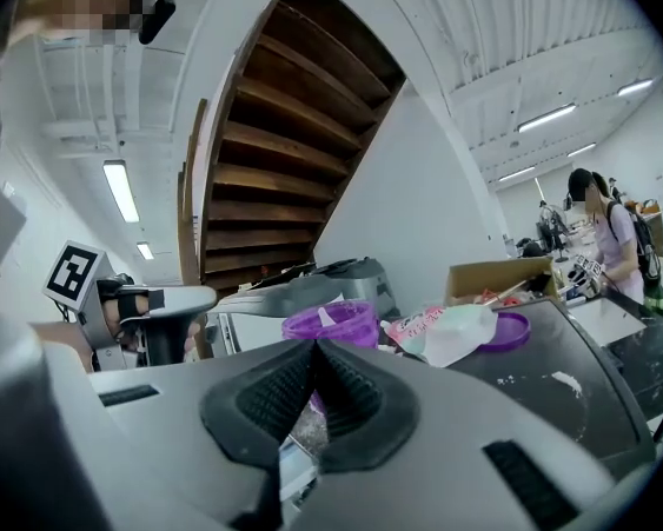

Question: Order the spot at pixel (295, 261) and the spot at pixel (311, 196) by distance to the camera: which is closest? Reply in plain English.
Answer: Between the spot at pixel (295, 261) and the spot at pixel (311, 196), the one more in the foreground is the spot at pixel (311, 196).

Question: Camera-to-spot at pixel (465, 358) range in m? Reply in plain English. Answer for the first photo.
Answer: The spot at pixel (465, 358) appears at a camera distance of 0.29 metres.

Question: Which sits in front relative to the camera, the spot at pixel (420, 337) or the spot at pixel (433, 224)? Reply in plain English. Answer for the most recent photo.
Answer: Comparing the spot at pixel (420, 337) with the spot at pixel (433, 224), the nearer to the camera is the spot at pixel (420, 337).

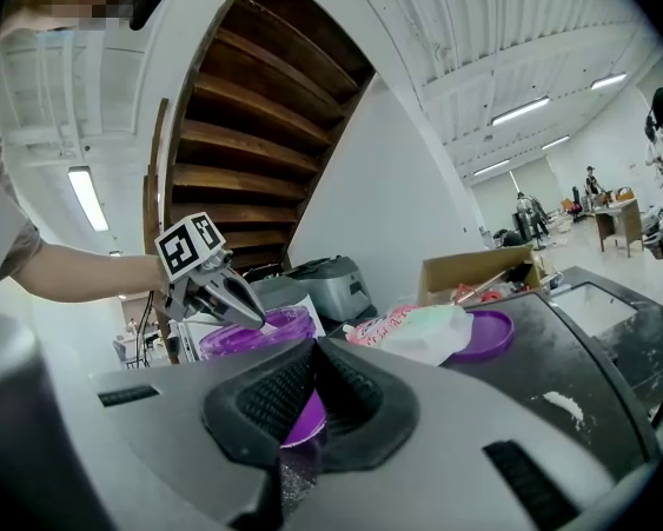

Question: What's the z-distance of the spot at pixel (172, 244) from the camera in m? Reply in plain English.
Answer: The spot at pixel (172, 244) lies at roughly 0.18 metres from the camera.

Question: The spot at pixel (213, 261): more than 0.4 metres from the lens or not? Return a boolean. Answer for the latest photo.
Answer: false

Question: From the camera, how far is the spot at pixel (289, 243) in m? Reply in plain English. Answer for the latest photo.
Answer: The spot at pixel (289, 243) sits 1.99 metres from the camera.

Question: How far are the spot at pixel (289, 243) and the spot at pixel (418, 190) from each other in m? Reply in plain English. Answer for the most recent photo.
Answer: From the spot at pixel (289, 243) to the spot at pixel (418, 190) it is 1.43 metres.

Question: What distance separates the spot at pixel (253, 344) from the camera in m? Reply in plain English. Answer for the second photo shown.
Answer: In camera coordinates, the spot at pixel (253, 344) has a depth of 0.18 metres.

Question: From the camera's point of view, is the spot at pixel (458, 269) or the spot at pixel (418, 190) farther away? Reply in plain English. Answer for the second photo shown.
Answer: Seen from the camera, of the spot at pixel (418, 190) and the spot at pixel (458, 269) the further one is the spot at pixel (418, 190).

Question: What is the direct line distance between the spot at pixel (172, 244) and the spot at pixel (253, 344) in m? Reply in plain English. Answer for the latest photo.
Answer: The spot at pixel (172, 244) and the spot at pixel (253, 344) are 0.17 metres apart.

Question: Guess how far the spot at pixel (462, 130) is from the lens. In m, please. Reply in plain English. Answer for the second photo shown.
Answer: The z-distance from the camera to the spot at pixel (462, 130) is 2.31 metres.

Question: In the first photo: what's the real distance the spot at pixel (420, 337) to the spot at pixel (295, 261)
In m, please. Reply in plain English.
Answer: A string stretched from the spot at pixel (420, 337) to the spot at pixel (295, 261) would measure 1.85 metres.

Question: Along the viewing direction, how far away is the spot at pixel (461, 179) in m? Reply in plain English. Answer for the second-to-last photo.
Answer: The camera sees the spot at pixel (461, 179) at a depth of 1.12 metres.

